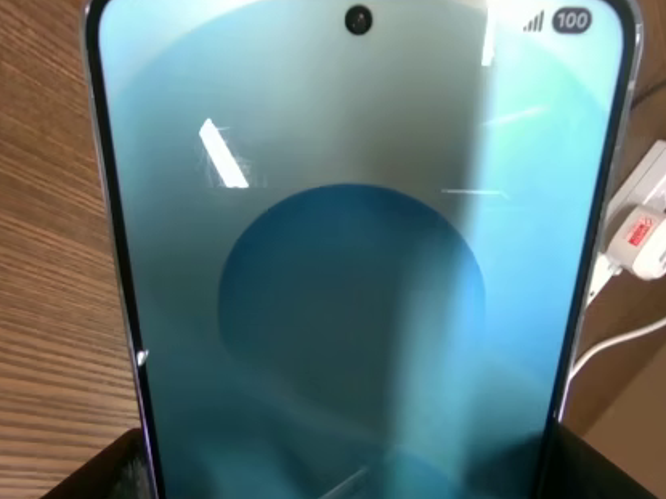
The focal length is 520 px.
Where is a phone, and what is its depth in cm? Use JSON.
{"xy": [357, 132], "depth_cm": 7.1}
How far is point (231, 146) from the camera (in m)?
0.072
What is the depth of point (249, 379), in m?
0.084
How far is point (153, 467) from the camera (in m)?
0.086
